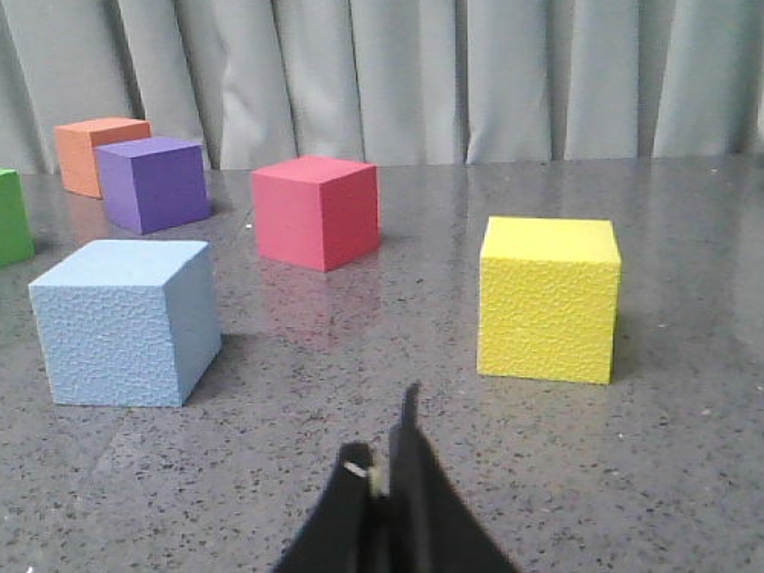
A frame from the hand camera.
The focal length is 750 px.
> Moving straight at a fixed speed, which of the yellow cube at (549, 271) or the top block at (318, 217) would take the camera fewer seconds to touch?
The yellow cube.
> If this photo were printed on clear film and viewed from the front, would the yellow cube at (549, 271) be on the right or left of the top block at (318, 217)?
Right.
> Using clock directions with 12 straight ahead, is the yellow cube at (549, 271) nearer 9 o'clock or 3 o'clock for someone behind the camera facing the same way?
3 o'clock.
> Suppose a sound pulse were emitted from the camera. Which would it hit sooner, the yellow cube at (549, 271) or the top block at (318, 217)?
The yellow cube.
